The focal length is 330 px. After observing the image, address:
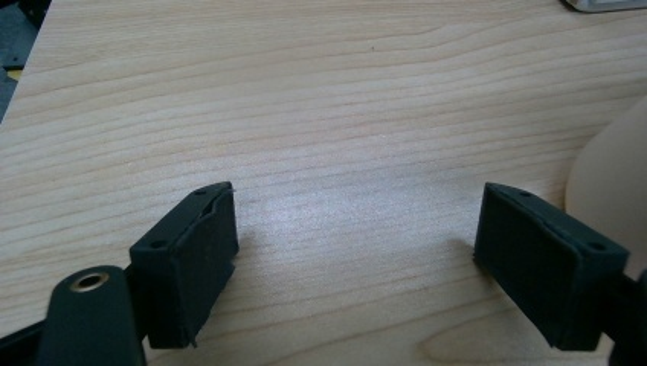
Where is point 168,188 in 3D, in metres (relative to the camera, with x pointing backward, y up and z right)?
(-0.115, -0.002, -0.054)

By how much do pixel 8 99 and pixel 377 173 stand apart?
16.1cm

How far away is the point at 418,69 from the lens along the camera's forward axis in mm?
142

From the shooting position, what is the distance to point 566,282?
62 mm

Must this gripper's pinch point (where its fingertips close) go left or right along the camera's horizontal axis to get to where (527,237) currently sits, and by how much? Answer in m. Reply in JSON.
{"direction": "right", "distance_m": 0.035}

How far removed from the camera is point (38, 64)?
0.476ft

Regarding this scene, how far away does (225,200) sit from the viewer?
0.08m

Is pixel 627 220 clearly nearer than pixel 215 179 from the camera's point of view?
Yes

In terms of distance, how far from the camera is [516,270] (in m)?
0.07

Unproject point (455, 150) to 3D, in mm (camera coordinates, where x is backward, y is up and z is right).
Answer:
(-122, 12, 49)

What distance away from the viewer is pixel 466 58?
146 mm

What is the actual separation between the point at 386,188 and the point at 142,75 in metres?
0.11

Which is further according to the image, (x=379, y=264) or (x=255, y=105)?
(x=255, y=105)

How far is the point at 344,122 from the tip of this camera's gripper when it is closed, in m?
0.03

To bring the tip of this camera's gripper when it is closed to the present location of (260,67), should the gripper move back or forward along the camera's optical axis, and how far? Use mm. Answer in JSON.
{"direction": "forward", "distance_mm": 30}

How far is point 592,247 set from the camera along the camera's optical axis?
0.198 ft

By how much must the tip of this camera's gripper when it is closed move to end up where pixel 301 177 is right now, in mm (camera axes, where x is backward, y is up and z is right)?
(-3, 9, -17)

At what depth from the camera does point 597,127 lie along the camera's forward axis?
127 millimetres

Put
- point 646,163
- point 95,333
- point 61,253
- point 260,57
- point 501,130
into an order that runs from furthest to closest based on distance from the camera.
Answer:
point 260,57
point 501,130
point 61,253
point 646,163
point 95,333

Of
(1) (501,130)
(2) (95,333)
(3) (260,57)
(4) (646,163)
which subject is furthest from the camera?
(3) (260,57)

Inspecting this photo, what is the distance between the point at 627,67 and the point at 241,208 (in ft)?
0.57

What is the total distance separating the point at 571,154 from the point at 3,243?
0.20 m

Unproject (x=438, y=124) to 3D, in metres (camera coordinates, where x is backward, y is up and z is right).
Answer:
(-0.128, 0.023, 0.044)

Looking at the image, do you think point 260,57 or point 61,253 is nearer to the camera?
point 61,253

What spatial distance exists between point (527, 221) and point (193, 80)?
0.13 metres

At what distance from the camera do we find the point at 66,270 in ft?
0.33

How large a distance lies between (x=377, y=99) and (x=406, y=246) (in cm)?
6.1
